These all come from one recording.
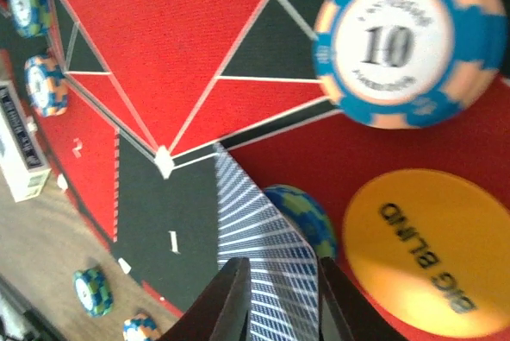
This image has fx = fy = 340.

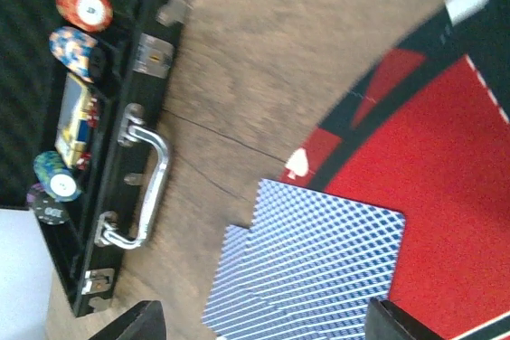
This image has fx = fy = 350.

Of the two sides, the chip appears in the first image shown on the right.
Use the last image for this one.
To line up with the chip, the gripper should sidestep left.
